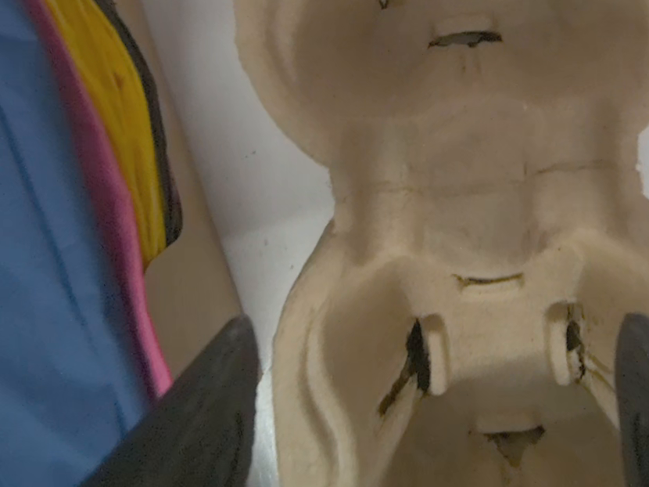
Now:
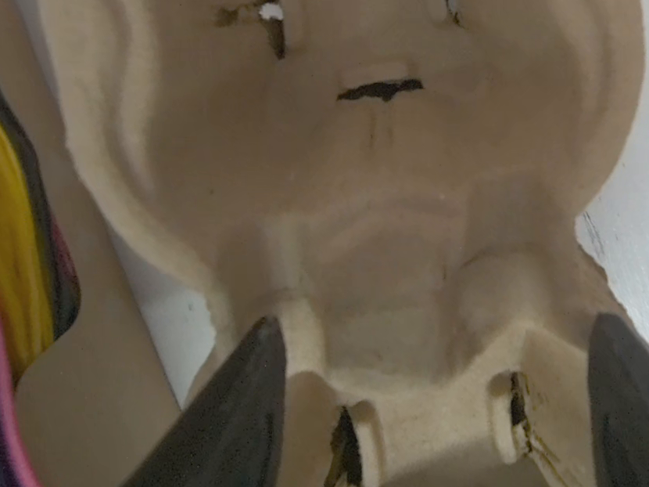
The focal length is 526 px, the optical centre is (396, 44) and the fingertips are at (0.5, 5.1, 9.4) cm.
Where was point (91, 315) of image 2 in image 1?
[189, 235]
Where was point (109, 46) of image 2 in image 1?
out of view
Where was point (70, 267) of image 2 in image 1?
[175, 191]
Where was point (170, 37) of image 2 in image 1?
out of view
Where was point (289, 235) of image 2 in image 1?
[393, 136]
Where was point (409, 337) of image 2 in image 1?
[494, 218]
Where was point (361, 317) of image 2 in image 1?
[455, 198]
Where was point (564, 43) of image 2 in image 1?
out of view
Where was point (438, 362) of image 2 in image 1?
[516, 244]
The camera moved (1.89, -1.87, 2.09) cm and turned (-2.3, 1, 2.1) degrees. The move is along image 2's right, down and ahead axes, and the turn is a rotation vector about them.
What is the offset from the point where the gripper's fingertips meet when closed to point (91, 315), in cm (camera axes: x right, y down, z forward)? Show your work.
In image 1: (189, 235)
Lens distortion: small
Without the rotation = (189, 235) rotated by (2.3, -1, -2.1) degrees = (188, 220)
Parallax in x = 188 - 91 = 97 px
Pixels from centre = 188 - 396 = -208 px
Depth = (focal length × move right - pixels from centre × move ahead) / parallax = (526 × 1.89 - (-208) × 2.09) / 97 = (994.14 - (-434.72)) / 97 = 1428.86 / 97 = 14.7 cm
Right of the camera ≈ -8.6 cm
Down from the camera ≈ 7.1 cm
From the fingertips = (right, down, depth) - fingertips = (-8.6, 7.1, 14.7) - (0.5, 5.1, 9.4) = (-9.1, 2.0, 5.3) cm
Between the fingers? no
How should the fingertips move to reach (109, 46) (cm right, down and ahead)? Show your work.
In image 1: out of view, so can't triangulate
Depth ≈ 9.3 cm
Right of the camera = (x - centre x) × depth / focal length = (109 - 396) × 9.3 / 526 = -5.1 cm
Down from the camera = (y - centre y) × depth / focal length = (46 - 44) × 9.3 / 526 = 0.0 cm
From the fingertips = (right, down, depth) - fingertips = (-5.1, 0.0, 9.3) - (0.5, 5.1, 9.4) = (-5.6, -5.1, -0.1) cm
Between the fingers? no
